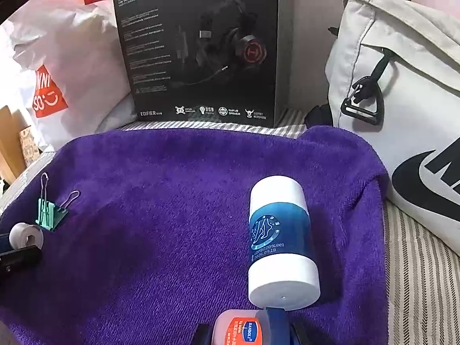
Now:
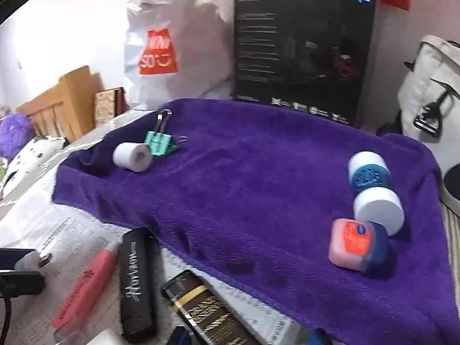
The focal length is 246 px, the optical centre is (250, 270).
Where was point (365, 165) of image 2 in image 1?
[265, 206]
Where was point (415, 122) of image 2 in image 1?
[344, 107]
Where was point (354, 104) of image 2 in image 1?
[271, 92]
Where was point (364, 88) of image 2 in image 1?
[280, 71]
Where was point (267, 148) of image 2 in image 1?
[158, 189]
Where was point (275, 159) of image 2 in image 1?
[164, 207]
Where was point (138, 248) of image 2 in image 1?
out of view
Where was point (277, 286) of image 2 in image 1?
out of view
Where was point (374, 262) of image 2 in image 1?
out of view
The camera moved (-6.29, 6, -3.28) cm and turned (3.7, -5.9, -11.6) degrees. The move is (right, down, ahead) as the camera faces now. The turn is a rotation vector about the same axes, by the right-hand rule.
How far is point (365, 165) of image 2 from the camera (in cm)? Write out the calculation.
Match in image 1: (265, 206)
Lens distortion: too large to triangulate
Estimated depth ≈ 16.5 cm
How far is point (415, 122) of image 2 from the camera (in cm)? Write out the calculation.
Match in image 1: (344, 107)
Lens distortion: too large to triangulate
Estimated depth ≈ 17.7 cm
